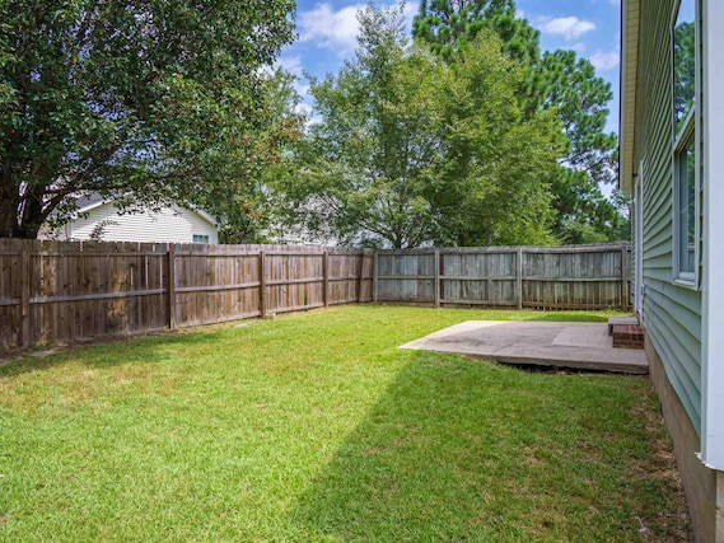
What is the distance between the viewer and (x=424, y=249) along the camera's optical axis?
1256 centimetres

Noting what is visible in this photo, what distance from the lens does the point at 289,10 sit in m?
7.22

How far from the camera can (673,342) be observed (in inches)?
114

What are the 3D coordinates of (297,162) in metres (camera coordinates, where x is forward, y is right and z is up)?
(14.47, -2.03, 3.41)

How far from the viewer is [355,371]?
4.98 meters

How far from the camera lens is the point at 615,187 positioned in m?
23.0

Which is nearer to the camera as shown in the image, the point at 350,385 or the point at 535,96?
the point at 350,385

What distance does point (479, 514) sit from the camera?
2.27 meters

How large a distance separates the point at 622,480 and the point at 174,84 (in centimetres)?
582

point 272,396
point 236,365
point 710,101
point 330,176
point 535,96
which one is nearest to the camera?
point 710,101

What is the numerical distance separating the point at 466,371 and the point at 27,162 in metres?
5.75

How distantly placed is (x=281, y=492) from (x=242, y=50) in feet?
20.0

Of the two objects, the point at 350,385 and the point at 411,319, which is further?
the point at 411,319

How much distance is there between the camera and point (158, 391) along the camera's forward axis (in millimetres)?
4386

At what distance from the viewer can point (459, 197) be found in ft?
45.9

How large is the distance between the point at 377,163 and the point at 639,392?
36.2 ft

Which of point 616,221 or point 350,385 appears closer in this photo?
point 350,385

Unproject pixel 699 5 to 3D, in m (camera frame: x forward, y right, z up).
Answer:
(1.94, 1.37, 1.09)

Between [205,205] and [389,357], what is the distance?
449 centimetres

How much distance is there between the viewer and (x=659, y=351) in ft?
12.2

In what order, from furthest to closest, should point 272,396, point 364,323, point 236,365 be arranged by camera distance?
point 364,323, point 236,365, point 272,396

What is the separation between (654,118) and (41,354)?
23.9 ft

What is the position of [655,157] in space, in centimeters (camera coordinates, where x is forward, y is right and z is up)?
(406, 251, 98)
